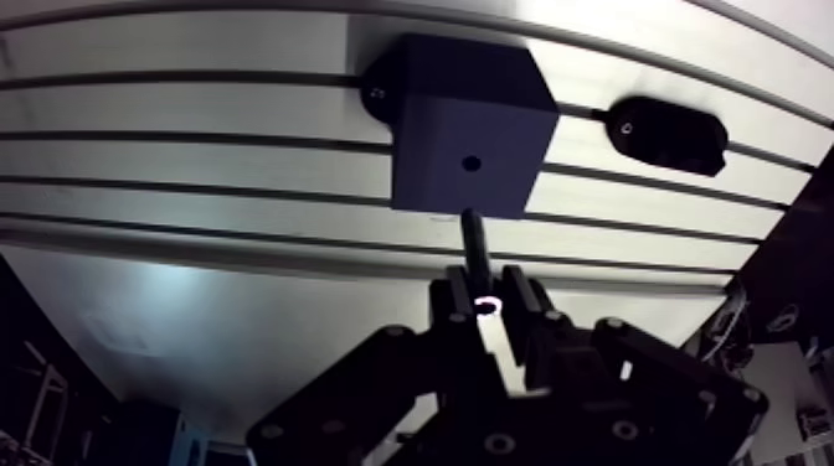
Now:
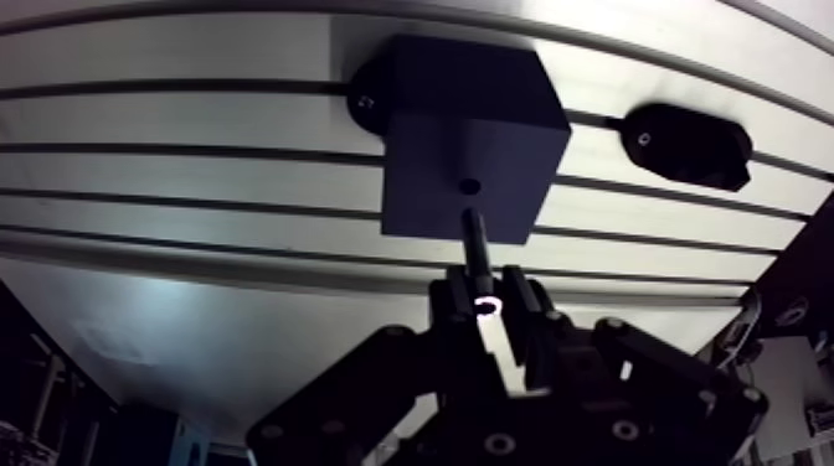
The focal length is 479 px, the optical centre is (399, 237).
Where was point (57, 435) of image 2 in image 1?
[49, 445]
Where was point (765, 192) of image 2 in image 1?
[742, 181]
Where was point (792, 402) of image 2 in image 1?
[784, 406]
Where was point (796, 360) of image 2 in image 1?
[787, 365]
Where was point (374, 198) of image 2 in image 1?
[382, 185]
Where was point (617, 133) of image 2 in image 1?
[602, 123]
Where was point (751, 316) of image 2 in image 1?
[736, 305]
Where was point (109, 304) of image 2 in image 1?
[120, 293]
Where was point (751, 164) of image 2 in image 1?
[728, 154]
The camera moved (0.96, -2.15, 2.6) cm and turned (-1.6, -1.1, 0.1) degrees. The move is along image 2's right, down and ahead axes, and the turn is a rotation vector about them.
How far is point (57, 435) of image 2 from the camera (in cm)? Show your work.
Same point in image 1: (49, 445)
Lens distortion: too large to triangulate
Depth ~ 296.4 cm
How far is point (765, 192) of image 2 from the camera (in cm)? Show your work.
Same point in image 1: (742, 181)
Lens distortion: too large to triangulate
Depth ~ 29.4 cm
